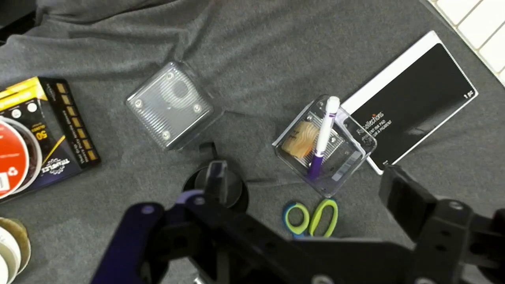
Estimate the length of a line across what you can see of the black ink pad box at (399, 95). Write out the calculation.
True size ≈ 12.5 cm
Endpoints: (380, 72), (431, 133)
Size in the image = √((431 - 380)² + (133 - 72)²) = 80 px
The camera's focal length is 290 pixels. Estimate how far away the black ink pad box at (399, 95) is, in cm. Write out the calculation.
Distance from the camera = focal length × true size / size in the image = 290 × 12.5 / 80 = 45.3 cm
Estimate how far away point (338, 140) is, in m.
0.423
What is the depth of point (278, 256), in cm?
7.9
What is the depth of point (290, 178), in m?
0.454
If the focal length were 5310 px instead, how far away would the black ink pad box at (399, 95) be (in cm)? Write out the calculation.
Distance from the camera = focal length × true size / size in the image = 5310 × 12.5 / 80 = 829.7 cm
